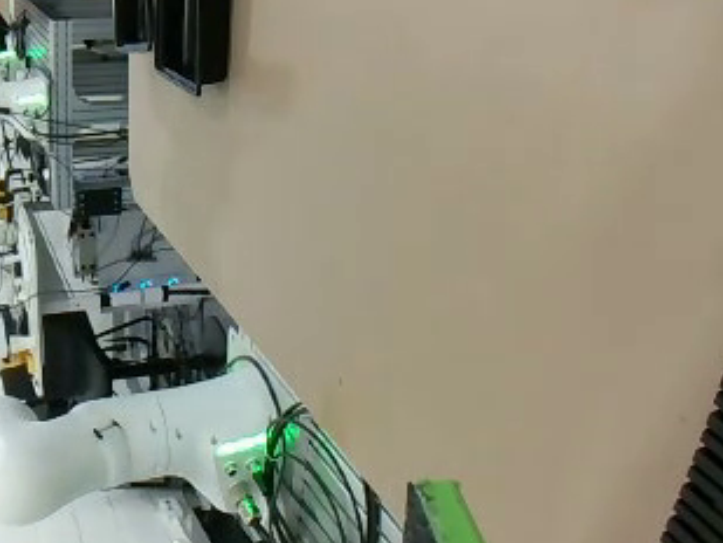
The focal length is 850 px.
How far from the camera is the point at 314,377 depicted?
628mm

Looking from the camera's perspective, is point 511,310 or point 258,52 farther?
point 258,52

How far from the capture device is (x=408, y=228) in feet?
1.628

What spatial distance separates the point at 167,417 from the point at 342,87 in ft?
1.953

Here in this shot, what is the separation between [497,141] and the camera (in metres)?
0.417

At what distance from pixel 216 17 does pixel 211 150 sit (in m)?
0.131

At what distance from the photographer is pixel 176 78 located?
779 millimetres

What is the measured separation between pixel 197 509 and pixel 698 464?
1.118 metres

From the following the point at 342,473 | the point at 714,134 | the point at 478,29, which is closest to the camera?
the point at 714,134

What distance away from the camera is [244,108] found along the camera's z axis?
2.287 feet

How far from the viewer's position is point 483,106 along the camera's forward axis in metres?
0.424

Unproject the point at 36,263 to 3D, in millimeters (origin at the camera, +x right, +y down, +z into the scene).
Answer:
(-1026, -30, 2548)

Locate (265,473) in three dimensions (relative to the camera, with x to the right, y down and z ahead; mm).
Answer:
(-115, 251, 1025)

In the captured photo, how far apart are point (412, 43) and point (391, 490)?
27.8 centimetres

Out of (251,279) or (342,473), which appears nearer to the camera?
(251,279)

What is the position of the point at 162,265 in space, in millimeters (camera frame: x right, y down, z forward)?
(-780, -25, 3275)

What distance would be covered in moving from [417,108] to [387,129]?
0.035m

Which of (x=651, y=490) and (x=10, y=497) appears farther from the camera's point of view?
(x=10, y=497)

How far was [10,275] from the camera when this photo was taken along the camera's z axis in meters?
2.534

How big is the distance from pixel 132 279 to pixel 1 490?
2266 mm

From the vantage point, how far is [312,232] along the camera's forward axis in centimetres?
61.0

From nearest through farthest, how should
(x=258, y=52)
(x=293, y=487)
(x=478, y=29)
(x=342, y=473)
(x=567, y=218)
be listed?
(x=567, y=218)
(x=478, y=29)
(x=258, y=52)
(x=342, y=473)
(x=293, y=487)

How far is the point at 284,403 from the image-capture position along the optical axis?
1.036 metres
